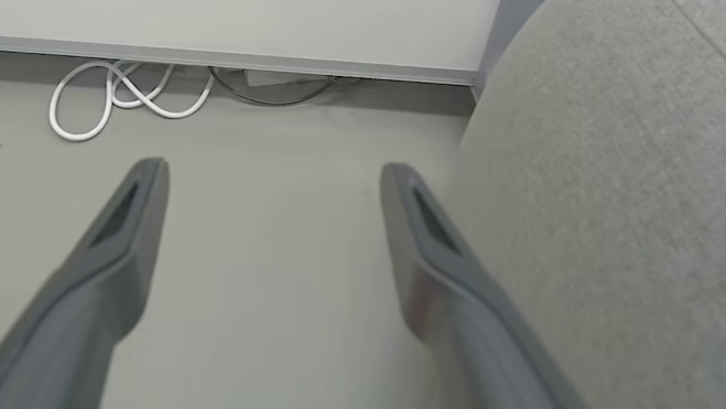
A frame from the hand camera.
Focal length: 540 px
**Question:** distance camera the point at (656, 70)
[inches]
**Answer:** approx. 8.1 inches

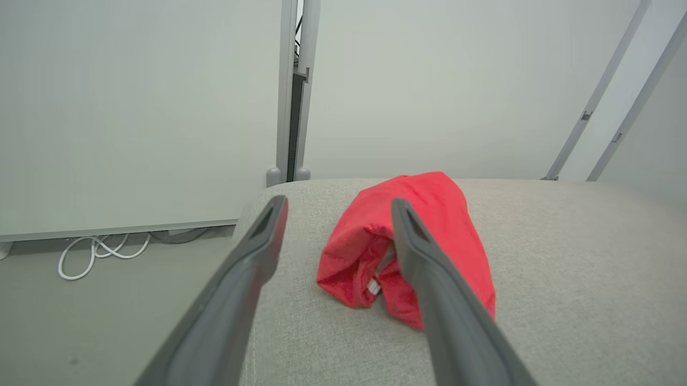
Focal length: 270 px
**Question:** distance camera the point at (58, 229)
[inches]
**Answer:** approx. 24.0 inches

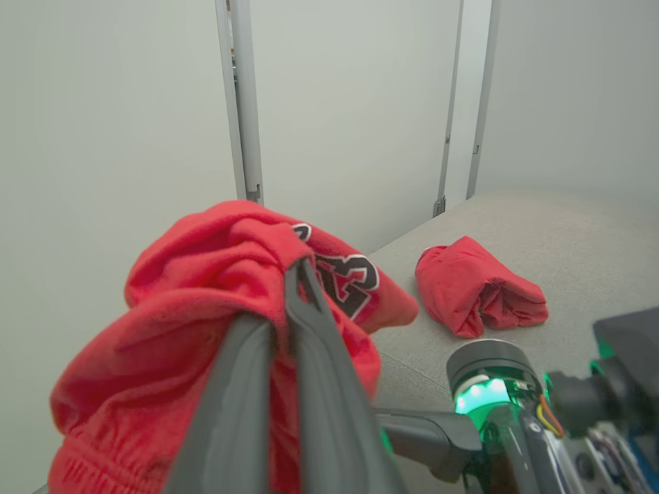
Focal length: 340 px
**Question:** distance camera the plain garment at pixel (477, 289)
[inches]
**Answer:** approx. 18.6 inches

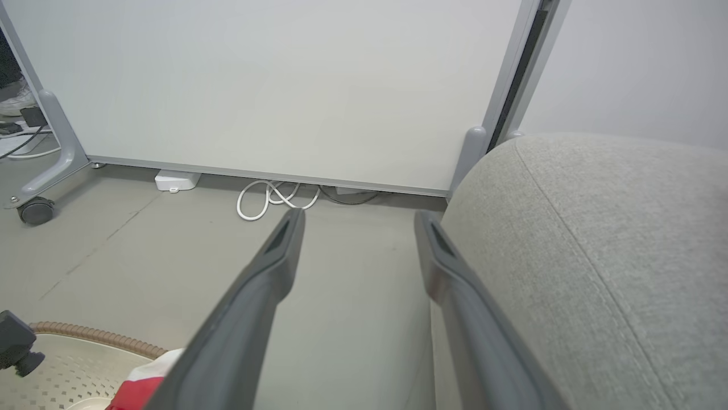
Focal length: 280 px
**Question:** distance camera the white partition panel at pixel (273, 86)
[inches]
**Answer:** approx. 21.5 inches

